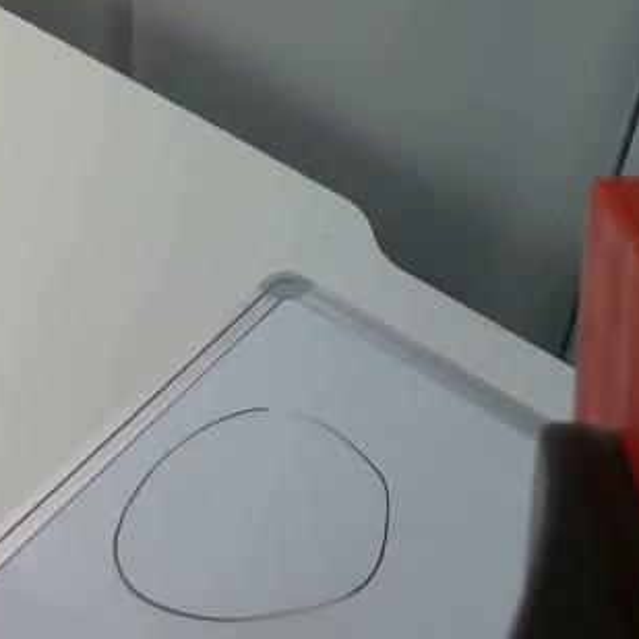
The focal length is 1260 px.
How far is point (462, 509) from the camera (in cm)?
65.3
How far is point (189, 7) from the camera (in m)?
0.90
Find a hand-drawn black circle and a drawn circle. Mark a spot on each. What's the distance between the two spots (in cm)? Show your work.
Hand-drawn black circle: pixel (133, 586), depth: about 59.8 cm
Drawn circle: pixel (261, 515), depth: about 63.5 cm
Difference across the image: about 6.1 cm
Depth difference = 63.5 - 59.8 = 3.7 cm
Distance = sqrt(difference across the image^2 + depth difference^2) = sqrt(6.1^2 + 3.7^2) = 7.1 cm
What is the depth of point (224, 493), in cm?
64.2
